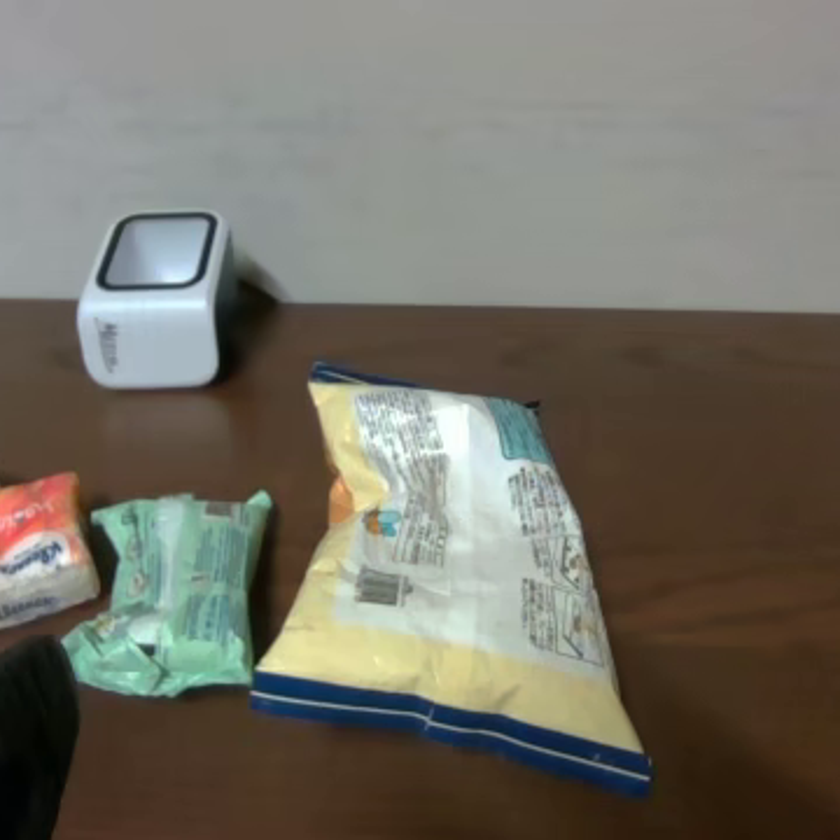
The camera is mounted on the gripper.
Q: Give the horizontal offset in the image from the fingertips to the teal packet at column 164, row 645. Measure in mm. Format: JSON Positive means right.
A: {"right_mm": -104}
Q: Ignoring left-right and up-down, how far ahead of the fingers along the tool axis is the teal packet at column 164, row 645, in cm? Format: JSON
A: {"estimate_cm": 14.4}
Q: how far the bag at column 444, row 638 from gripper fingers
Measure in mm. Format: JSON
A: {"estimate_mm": 155}
